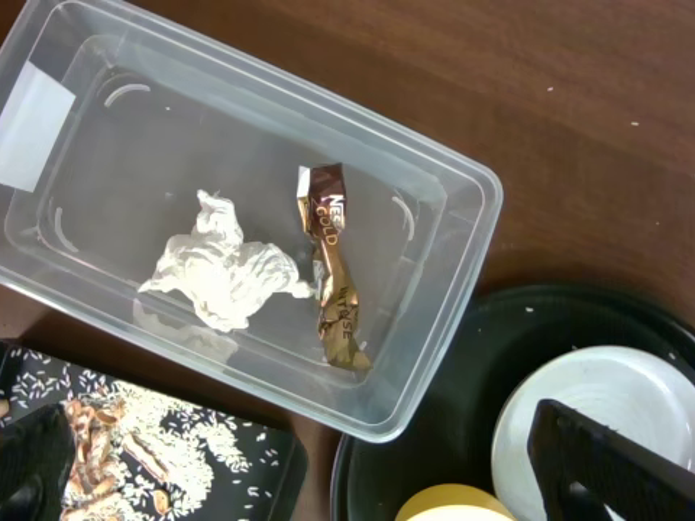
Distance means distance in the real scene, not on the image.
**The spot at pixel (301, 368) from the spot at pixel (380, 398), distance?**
Approximately 80 millimetres.

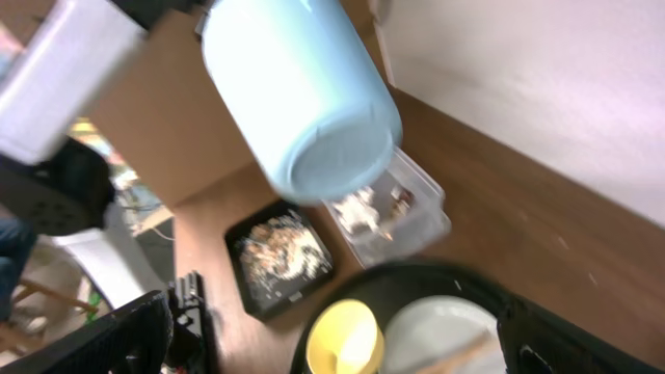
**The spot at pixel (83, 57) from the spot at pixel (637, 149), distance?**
Approximately 693 millimetres.

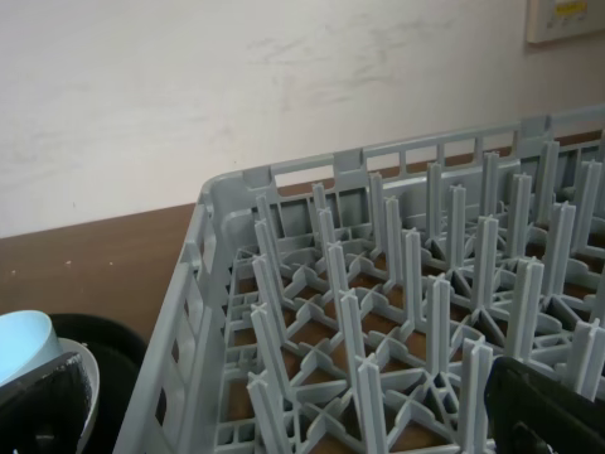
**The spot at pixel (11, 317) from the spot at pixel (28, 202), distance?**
Approximately 421 millimetres.

